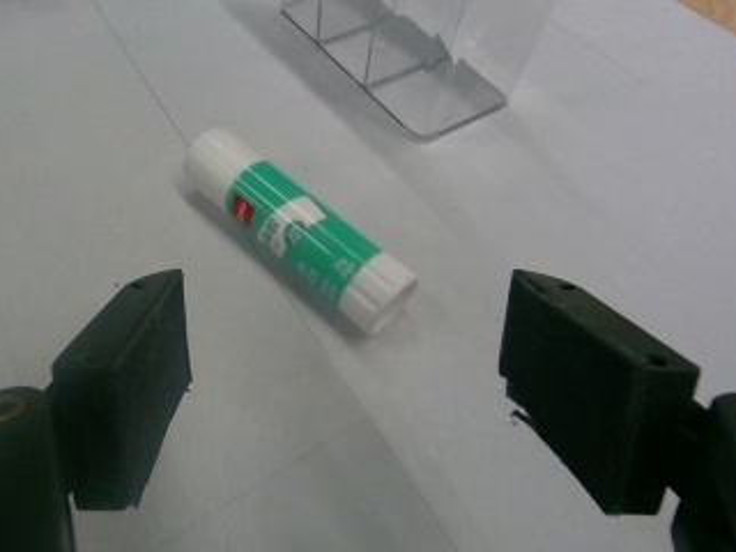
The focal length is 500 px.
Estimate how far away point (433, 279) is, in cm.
18.7
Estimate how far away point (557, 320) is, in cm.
8.3
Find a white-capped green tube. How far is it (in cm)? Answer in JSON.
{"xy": [364, 281], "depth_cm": 15.8}
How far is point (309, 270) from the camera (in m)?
0.168
